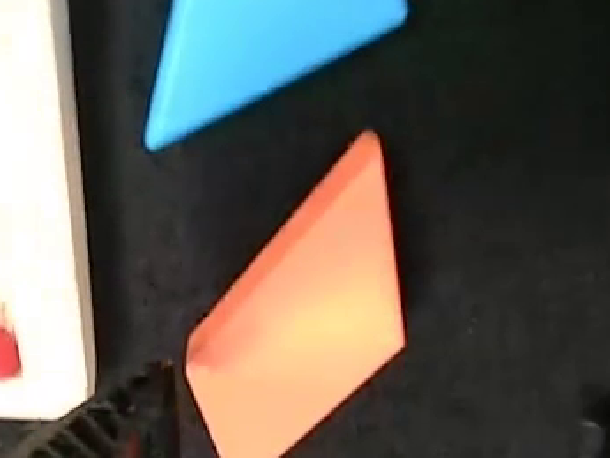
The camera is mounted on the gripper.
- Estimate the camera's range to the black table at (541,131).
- 113 millimeters
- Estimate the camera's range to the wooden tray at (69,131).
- 104 millimeters
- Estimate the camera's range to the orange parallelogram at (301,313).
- 119 millimeters
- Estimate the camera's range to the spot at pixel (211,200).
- 115 millimeters
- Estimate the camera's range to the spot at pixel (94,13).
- 97 millimeters
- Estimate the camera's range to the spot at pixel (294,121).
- 108 millimeters
